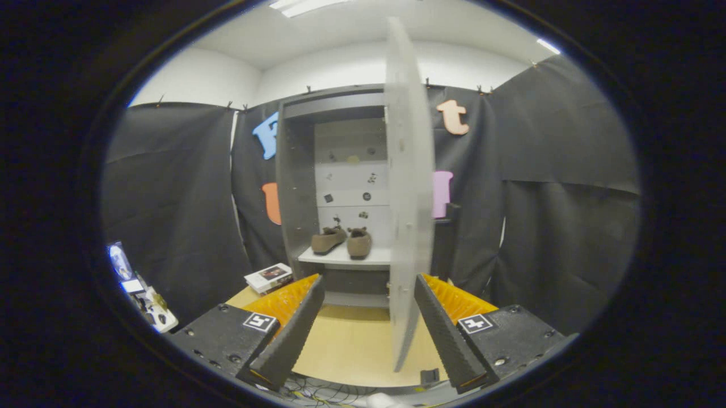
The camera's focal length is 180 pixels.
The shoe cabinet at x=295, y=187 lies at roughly 66.0 centimetres from the camera.
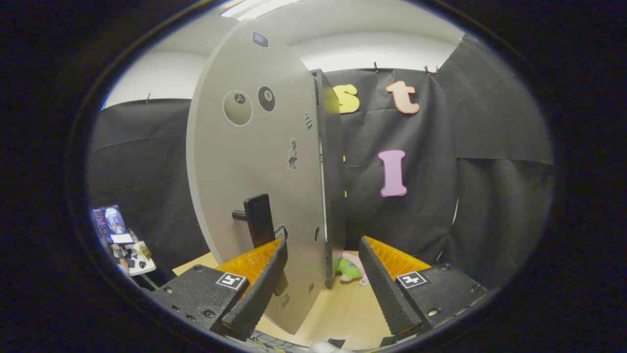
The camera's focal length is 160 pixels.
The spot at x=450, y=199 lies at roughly 72.9 centimetres from the camera.
